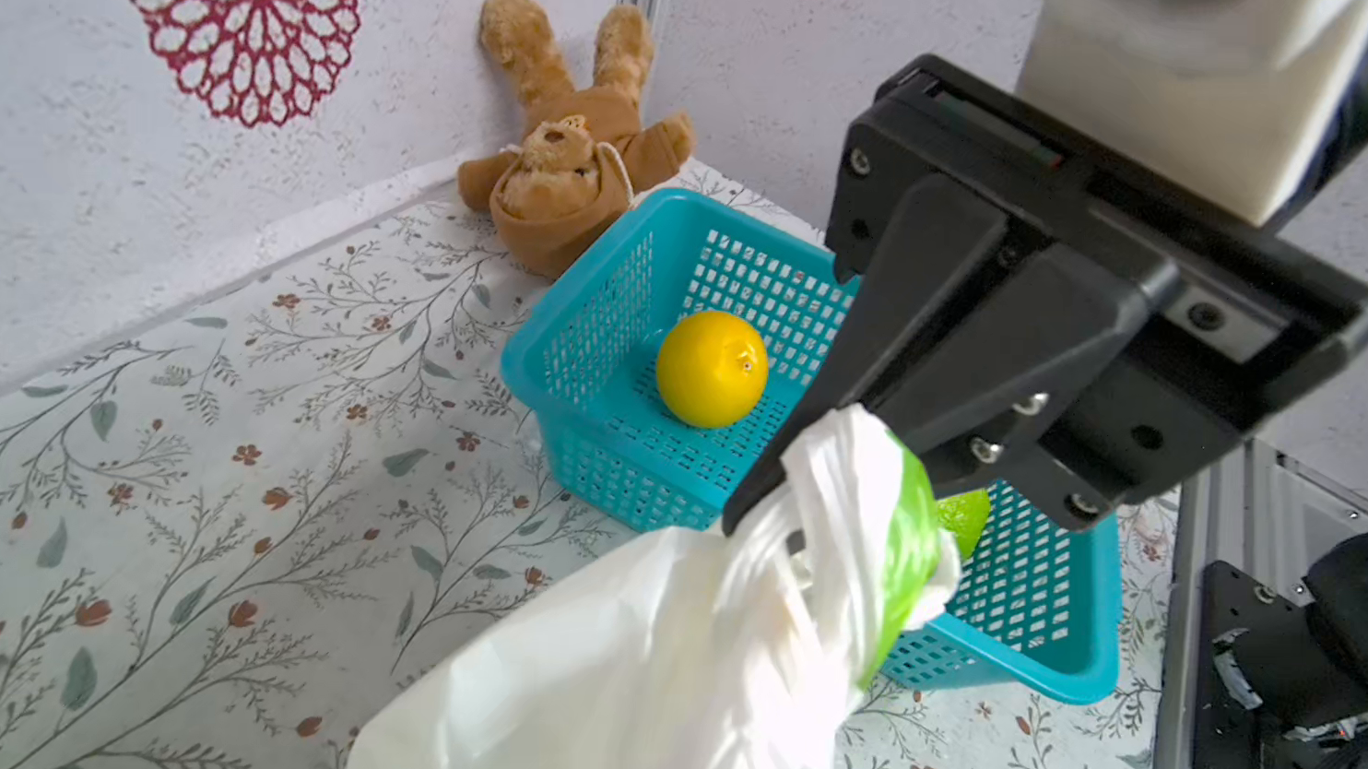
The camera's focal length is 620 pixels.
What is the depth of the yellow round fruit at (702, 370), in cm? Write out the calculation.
Physical span: about 8.2 cm
Edges: (655, 370), (768, 370)
Span in the image = 768 - 655 = 113 px
Depth = focal length * physical span / span in the image = 620 * 8.2 / 113 = 45.0 cm
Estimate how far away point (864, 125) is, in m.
0.136
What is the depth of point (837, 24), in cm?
64.0
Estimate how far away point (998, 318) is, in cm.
11.4
